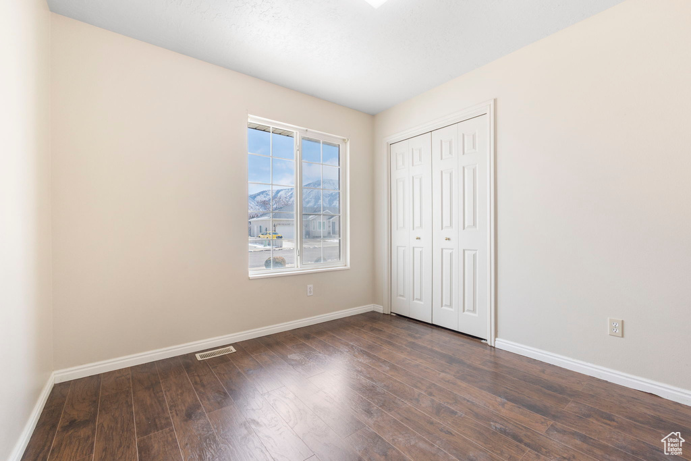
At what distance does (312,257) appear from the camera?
143 inches

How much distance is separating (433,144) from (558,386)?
2.45 m

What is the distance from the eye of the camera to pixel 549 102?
2455 mm

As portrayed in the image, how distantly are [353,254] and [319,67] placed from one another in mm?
2145

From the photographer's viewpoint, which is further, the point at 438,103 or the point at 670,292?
the point at 438,103

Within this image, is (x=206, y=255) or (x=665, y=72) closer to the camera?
(x=665, y=72)

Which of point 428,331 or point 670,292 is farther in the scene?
point 428,331

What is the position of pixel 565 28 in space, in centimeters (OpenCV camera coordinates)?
(170, -156, 236)

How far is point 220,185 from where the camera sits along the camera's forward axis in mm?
2881

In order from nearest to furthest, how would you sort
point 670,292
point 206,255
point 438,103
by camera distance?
point 670,292, point 206,255, point 438,103

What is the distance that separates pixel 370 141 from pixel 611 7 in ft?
8.26

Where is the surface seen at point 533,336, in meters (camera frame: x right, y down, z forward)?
(1.57, 0.89, 2.55)

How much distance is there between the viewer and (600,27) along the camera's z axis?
2.20 m

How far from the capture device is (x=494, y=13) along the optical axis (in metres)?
2.20

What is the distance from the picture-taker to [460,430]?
5.32ft

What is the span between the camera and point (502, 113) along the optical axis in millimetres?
2756

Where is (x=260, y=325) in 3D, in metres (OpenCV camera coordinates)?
(-0.87, 0.97, 3.10)

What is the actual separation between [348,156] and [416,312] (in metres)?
2.10

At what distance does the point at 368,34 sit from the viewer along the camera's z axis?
242 centimetres

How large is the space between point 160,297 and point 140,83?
1.77 meters

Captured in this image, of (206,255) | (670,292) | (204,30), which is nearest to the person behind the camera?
(670,292)

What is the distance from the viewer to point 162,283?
257 centimetres

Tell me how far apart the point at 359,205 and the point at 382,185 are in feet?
1.29
